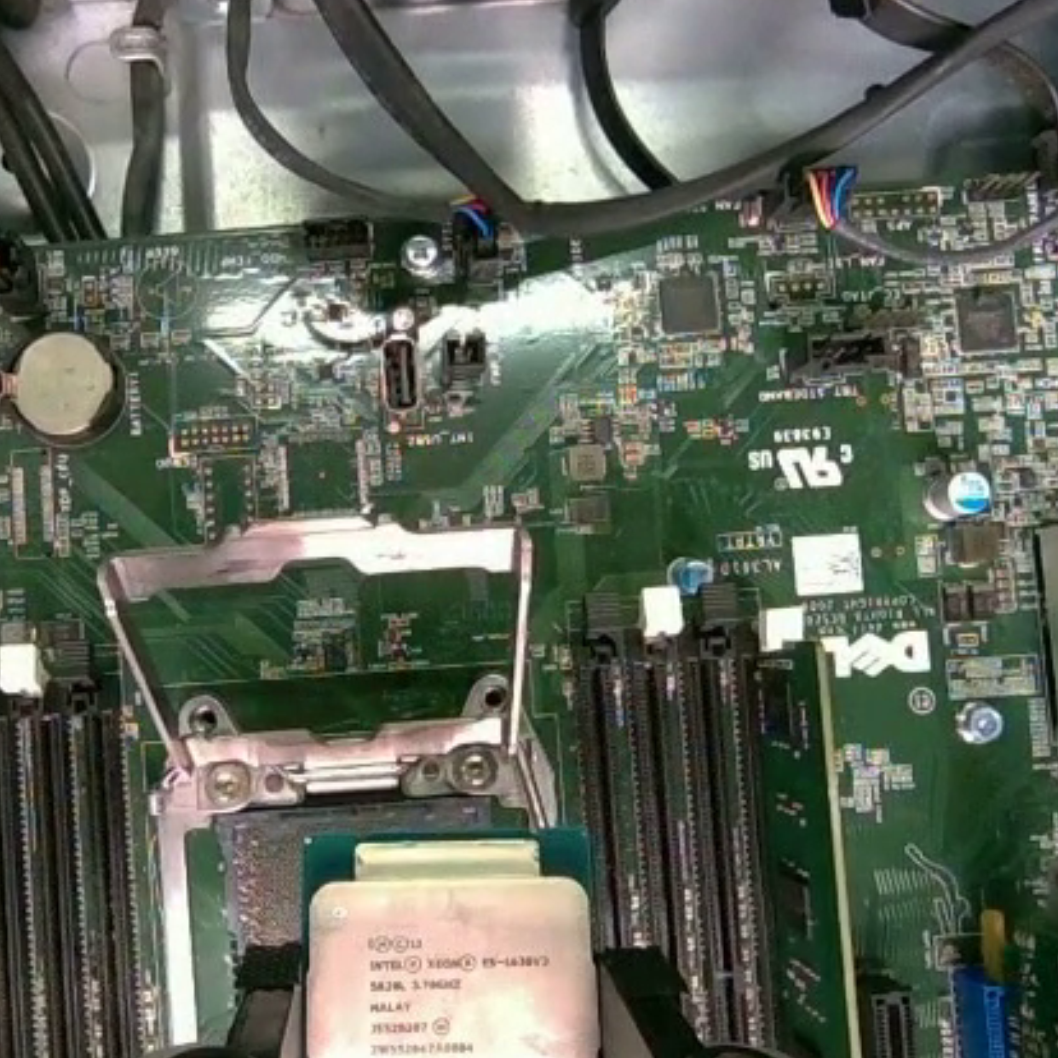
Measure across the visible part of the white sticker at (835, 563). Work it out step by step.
Real size ≈ 1.2 cm
Opposite edges: (796, 567), (860, 562)
Size in pixels = √((860 − 796)² + (567 − 562)²) = 64 px
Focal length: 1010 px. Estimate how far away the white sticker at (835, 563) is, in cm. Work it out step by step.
Depth = focal length × real size / size in pixels = 1010 × 1.2 / 64 = 18.9 cm
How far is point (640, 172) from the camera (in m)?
0.206
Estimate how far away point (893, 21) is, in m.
0.182
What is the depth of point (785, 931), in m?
0.182
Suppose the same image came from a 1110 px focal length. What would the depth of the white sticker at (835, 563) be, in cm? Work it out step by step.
Depth = focal length × real size / size in pixels = 1110 × 1.2 / 64 = 20.8 cm
